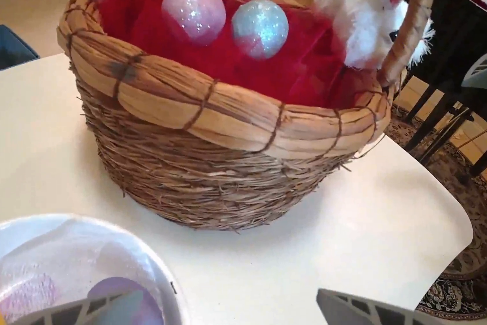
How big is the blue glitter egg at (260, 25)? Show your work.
Real size ≈ 3.9 cm
Endpoints: (258, 0), (263, 59)
Size in the image = √((263 − 258)² + (59 − 0)²) = 59 px
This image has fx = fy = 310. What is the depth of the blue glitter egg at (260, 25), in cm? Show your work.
Depth = focal length × real size / size in the image = 310 × 3.9 / 59 = 20.5 cm
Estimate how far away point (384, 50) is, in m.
0.207
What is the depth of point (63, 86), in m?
0.309
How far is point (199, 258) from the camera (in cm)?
23.4
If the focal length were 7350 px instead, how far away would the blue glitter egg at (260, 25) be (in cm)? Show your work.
Depth = focal length × real size / size in the image = 7350 × 3.9 / 59 = 485.8 cm
